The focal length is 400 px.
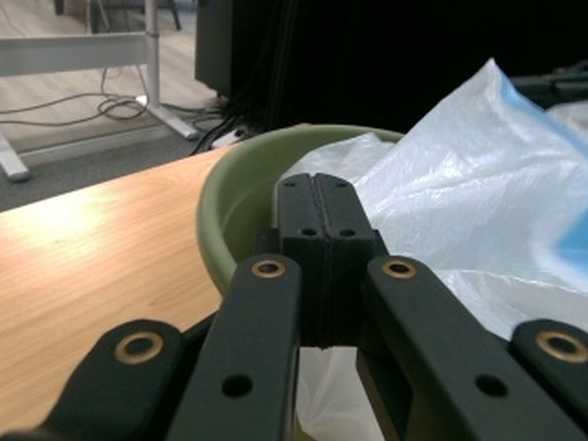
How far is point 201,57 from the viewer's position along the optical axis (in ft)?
6.969

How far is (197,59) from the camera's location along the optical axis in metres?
2.177

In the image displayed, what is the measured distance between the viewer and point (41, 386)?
0.973ft

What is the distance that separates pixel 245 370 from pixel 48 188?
167.9cm

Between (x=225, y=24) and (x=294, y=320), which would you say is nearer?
(x=294, y=320)

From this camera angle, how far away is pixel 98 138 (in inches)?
70.24

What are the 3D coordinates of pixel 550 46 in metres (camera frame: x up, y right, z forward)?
(0.455, 0.671, 1.045)

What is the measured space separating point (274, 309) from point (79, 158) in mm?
1839

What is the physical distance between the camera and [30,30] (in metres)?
2.736

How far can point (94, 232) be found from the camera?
437mm

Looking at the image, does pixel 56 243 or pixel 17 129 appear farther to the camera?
pixel 17 129

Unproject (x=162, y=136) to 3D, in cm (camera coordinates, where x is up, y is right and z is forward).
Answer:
(40.5, -63.6, 191.9)

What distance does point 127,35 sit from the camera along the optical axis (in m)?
1.815

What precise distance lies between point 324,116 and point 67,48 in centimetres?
112.9

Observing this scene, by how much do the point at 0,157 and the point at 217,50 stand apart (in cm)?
103.8

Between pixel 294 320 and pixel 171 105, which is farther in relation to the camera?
pixel 171 105

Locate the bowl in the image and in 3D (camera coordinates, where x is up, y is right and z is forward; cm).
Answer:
(239, 197), at (1.4, -3.3, 23.9)

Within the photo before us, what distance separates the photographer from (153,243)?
440 mm
